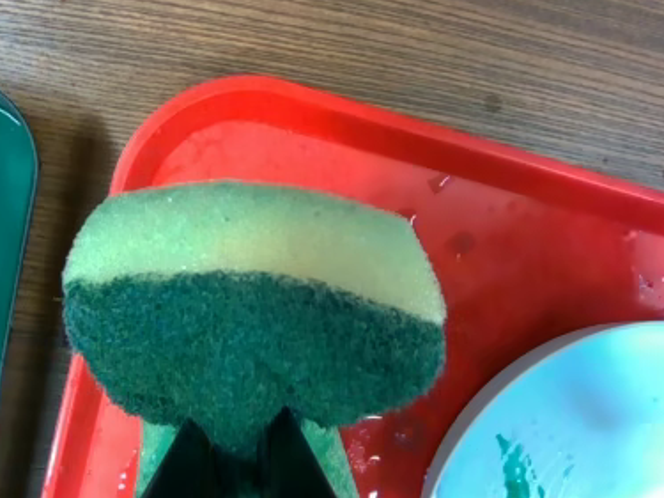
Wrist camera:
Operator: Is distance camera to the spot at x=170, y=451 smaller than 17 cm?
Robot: yes
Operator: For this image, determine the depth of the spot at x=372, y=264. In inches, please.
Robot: 3.5 in
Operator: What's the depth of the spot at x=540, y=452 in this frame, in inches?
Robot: 10.5 in
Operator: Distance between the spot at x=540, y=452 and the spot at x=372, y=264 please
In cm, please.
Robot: 21.6 cm
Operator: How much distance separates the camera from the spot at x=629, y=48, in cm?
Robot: 25.0 cm
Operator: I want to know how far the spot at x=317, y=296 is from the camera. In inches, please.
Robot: 3.2 in
